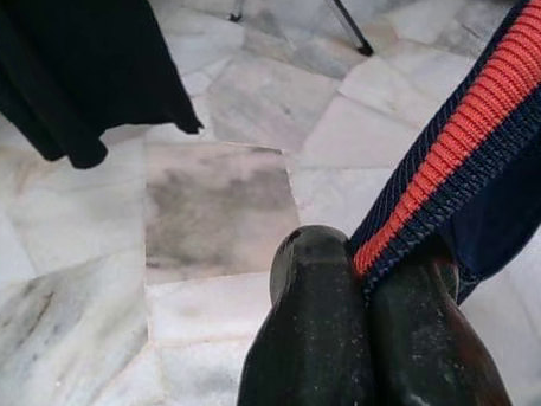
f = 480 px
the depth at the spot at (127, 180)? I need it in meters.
1.093
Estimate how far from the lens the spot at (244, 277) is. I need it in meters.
0.886
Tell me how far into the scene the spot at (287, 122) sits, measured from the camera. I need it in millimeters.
1082
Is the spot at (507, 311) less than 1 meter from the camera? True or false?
True
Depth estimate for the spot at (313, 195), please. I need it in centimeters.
95.2
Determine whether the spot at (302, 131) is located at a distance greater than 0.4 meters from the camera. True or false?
True
